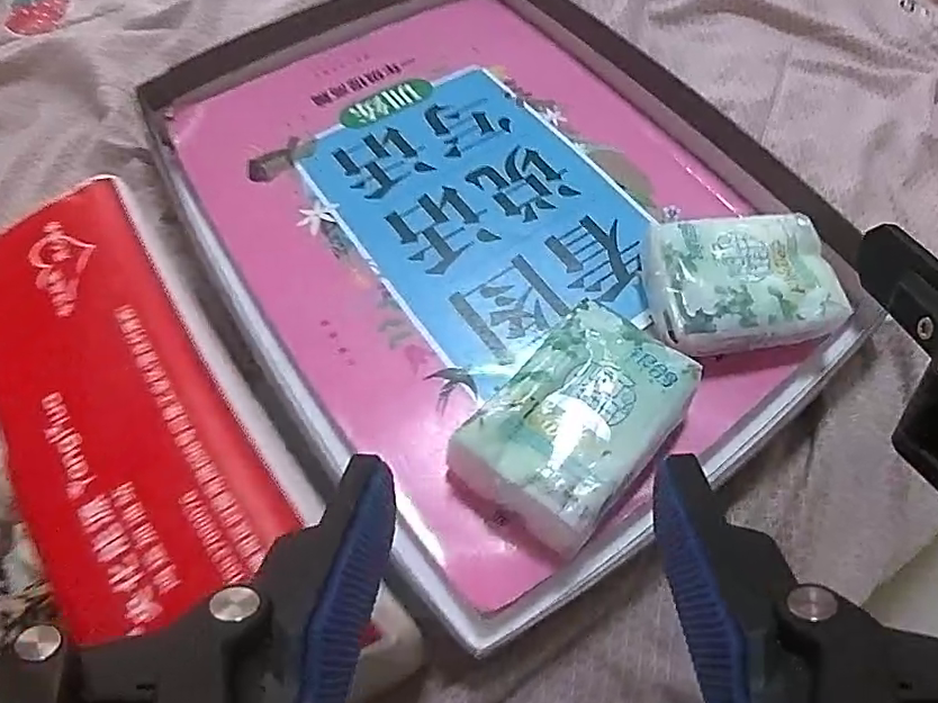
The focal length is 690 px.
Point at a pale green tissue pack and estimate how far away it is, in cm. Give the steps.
Position in the image: (591, 407)
Edges: (504, 506), (645, 334)
Span in pixels = √((645 − 504)² + (506 − 334)²) = 222 px
True span ≈ 7.6 cm
Depth = focal length × true span / span in pixels = 690 × 7.6 / 222 = 23.6 cm
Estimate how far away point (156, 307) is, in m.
0.177
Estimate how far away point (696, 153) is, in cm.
33.5
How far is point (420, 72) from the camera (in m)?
0.356
